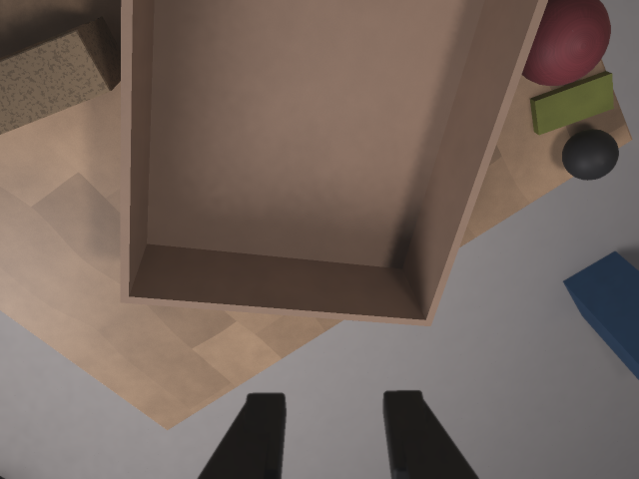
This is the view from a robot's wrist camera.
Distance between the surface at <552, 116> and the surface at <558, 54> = 3.5 in
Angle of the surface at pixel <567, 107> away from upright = 90 degrees
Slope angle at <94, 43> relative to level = 90 degrees
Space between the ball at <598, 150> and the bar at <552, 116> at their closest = 0.3 in
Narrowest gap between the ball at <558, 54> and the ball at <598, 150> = 2.3 in
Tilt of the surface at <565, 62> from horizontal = 24 degrees
